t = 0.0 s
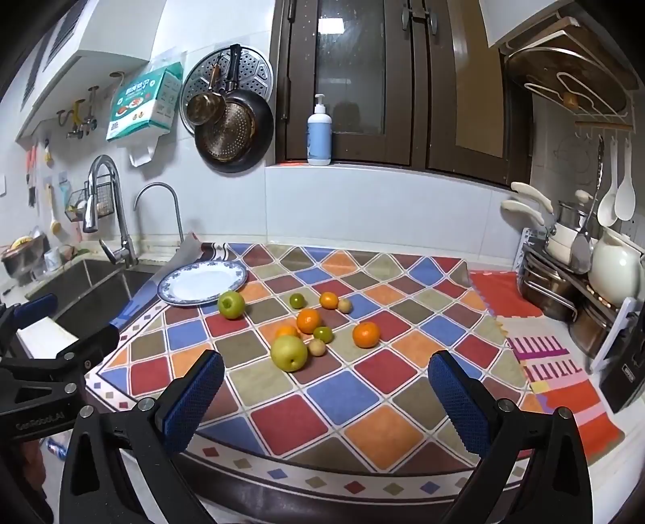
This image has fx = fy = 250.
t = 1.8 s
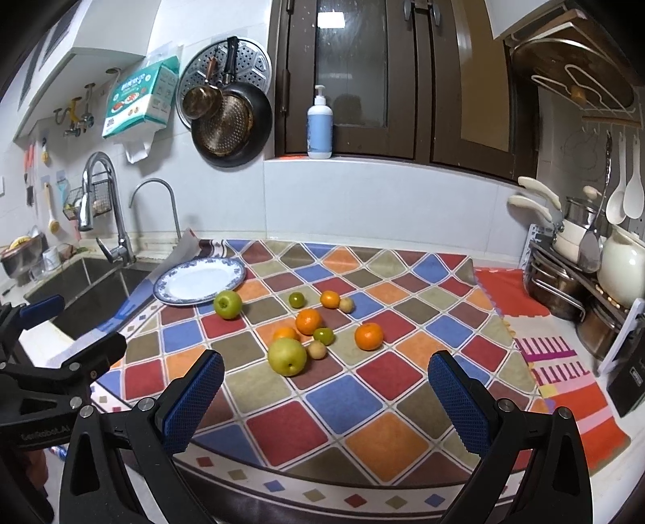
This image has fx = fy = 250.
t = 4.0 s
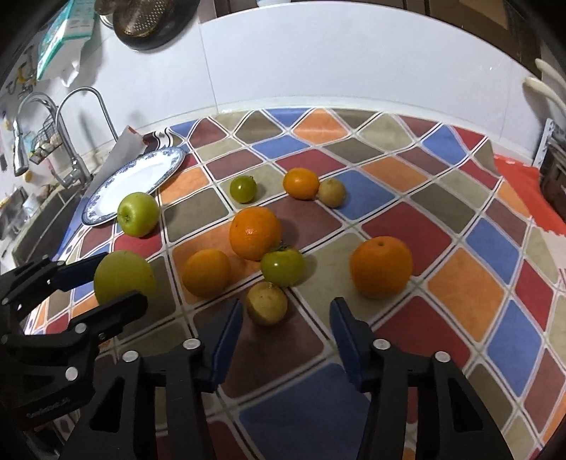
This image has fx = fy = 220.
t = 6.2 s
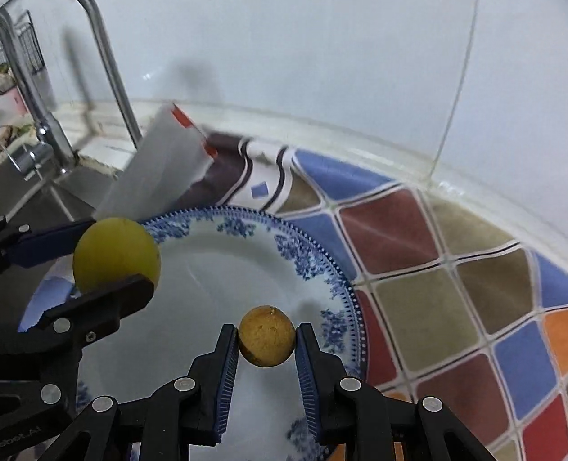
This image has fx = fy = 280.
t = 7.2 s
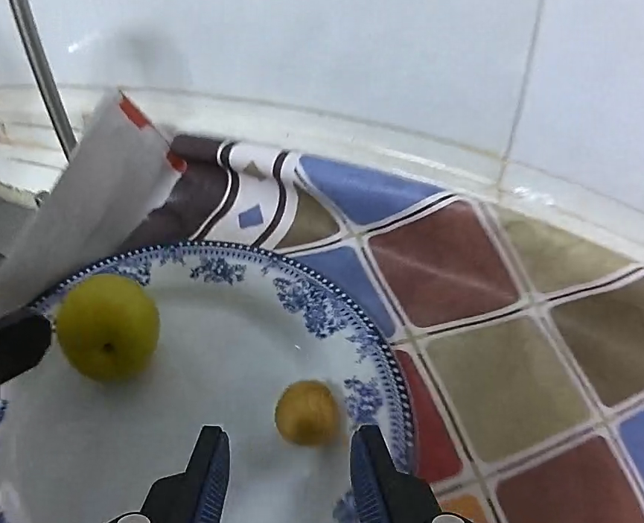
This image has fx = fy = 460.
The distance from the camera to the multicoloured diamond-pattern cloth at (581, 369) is 8 inches.
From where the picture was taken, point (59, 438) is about 7 inches away.
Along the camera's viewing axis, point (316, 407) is 7 inches out.
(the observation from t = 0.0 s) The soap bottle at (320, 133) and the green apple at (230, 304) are 17 inches apart.
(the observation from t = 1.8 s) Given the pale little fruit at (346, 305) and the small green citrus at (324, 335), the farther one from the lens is the pale little fruit.
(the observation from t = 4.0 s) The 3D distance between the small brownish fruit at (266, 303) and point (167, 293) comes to 4 inches.
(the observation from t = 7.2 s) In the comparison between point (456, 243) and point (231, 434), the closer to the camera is point (231, 434).
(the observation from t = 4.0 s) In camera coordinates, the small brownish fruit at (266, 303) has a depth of 5 inches.
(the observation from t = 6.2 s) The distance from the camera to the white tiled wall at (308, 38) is 7 inches.
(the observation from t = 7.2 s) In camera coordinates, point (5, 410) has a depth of 7 inches.
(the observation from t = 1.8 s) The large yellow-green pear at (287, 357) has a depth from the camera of 11 inches.
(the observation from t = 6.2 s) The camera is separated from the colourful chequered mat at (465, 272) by 7 inches.
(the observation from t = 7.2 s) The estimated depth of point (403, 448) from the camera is 7 inches.
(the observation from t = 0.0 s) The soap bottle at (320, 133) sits 20 inches from the camera.
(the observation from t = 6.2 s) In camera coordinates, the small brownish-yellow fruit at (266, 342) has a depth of 4 inches.
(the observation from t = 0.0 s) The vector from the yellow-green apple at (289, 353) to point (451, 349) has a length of 10 inches.
